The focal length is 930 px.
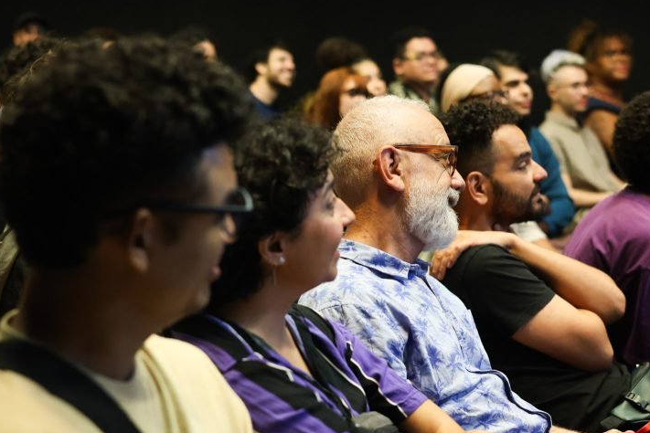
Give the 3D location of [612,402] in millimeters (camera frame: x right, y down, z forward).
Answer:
(758, 490, 2458)

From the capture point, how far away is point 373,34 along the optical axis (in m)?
8.81

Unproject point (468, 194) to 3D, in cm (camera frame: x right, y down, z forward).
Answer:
(43, -7, 278)

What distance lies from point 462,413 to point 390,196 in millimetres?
548

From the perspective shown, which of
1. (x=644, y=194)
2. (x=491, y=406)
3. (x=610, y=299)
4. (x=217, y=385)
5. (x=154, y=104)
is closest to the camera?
(x=154, y=104)

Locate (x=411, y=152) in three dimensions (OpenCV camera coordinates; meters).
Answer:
(0.21, -0.16, 2.29)

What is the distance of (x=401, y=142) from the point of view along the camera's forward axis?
2.29 metres

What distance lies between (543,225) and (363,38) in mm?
4709

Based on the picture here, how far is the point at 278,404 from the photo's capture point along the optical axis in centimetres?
143

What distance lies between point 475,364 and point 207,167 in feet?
4.04

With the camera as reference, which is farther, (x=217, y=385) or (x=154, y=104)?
(x=217, y=385)

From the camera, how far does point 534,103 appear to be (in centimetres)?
819

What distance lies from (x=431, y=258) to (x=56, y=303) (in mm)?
1728

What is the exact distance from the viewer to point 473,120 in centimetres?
283

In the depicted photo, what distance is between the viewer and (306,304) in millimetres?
2035

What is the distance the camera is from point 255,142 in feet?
5.34

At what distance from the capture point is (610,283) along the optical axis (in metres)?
2.65

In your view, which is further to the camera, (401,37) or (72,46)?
(401,37)

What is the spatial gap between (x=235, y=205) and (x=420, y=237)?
1147mm

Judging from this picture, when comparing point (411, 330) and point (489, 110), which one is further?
point (489, 110)

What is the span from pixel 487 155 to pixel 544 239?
1.16 metres

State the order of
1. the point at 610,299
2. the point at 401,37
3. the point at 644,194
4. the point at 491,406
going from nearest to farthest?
the point at 491,406
the point at 610,299
the point at 644,194
the point at 401,37

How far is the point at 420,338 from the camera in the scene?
2.04 metres
